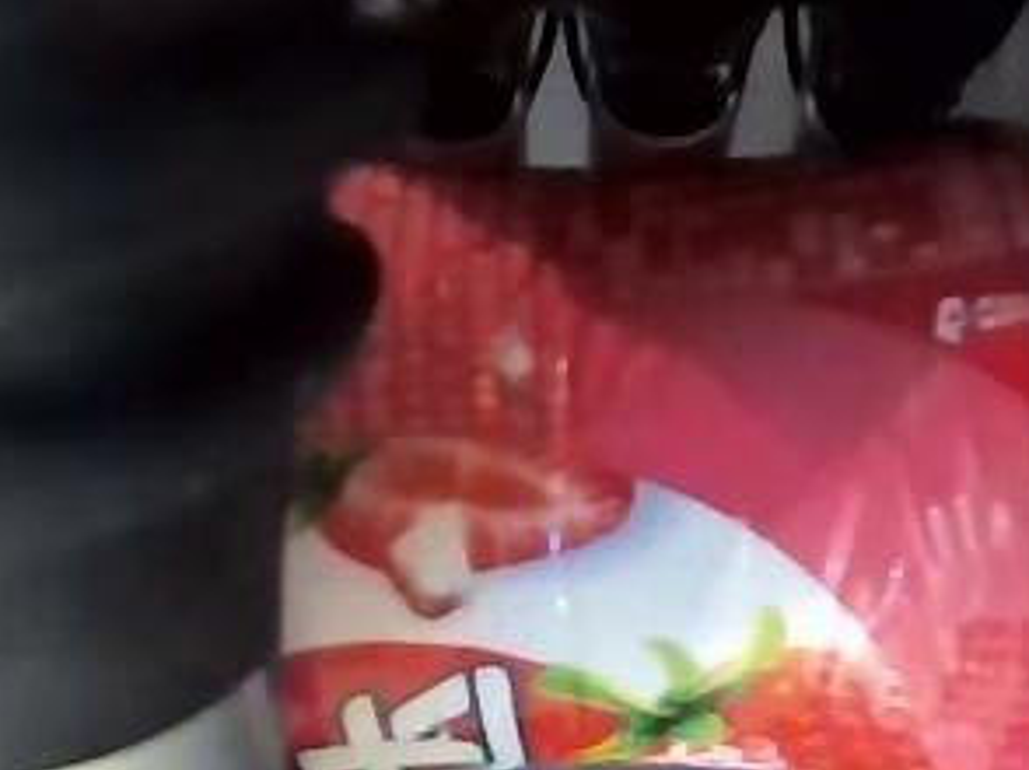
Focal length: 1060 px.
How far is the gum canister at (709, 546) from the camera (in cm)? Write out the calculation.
Physical size ≈ 5.2 cm
Edge pixels: (703, 765), (720, 166)
Size in the image = √((720 - 703)² + (765 - 166)²) = 599 px
Depth = focal length × physical size / size in the image = 1060 × 5.2 / 599 = 9.2 cm
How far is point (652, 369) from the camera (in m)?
0.086
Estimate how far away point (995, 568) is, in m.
0.083
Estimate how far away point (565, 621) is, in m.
0.089
